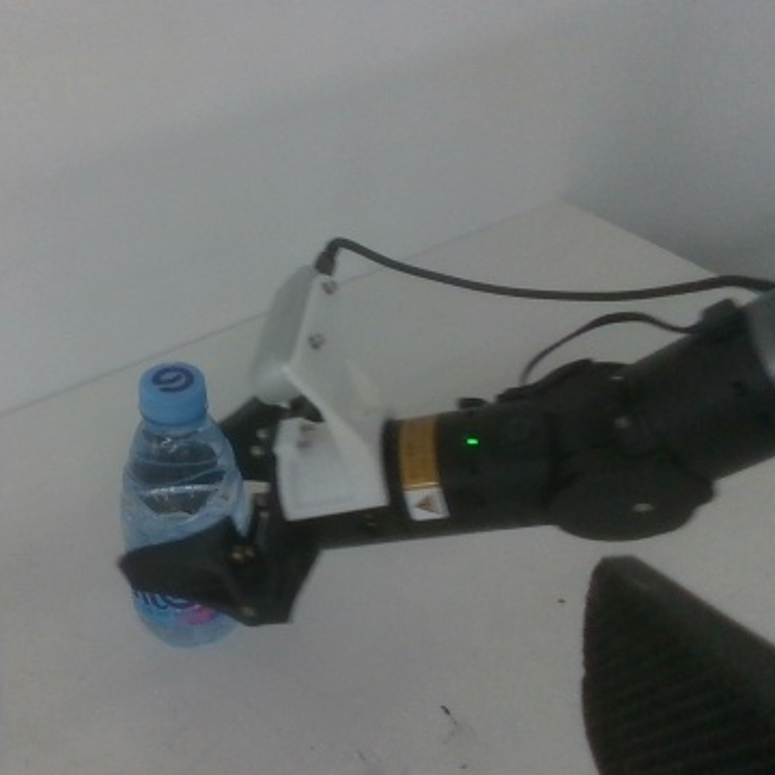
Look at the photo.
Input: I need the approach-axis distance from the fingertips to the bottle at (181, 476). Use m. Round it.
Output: Looks like 0.30 metres.
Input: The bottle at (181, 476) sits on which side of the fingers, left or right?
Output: The bottle at (181, 476)? left.
